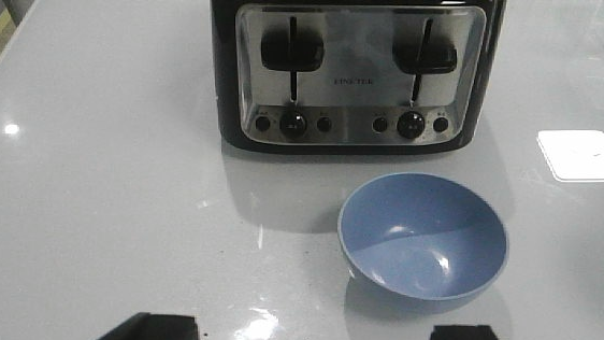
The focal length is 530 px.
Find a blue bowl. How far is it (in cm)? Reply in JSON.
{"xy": [425, 236], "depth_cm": 47.4}
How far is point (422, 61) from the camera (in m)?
0.455
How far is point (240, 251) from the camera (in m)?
0.467
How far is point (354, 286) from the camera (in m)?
0.446
